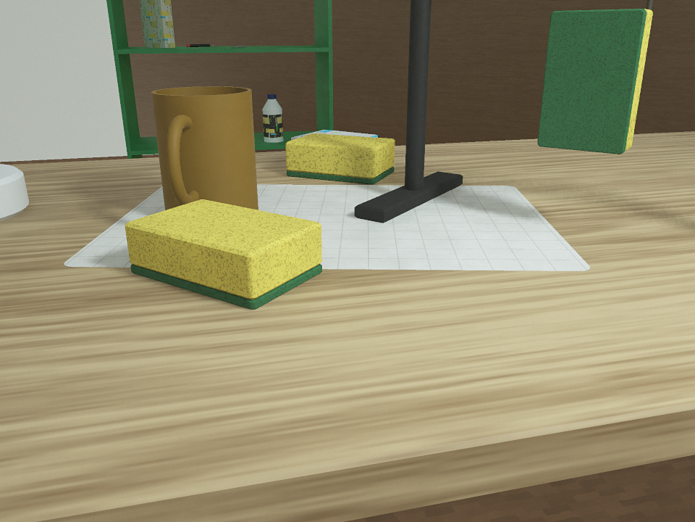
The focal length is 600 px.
distance camera the mug @ (206, 145)
I need it in centimeters. Round it.
48

Depth comparison between the sponge @ (340, 158) and the spot at (435, 215): which is farther?
sponge @ (340, 158)

If you measured straight from the sponge @ (340, 158) to the mug @ (206, 145) with a ruler, what would you get (centimeters)? Round it.
19

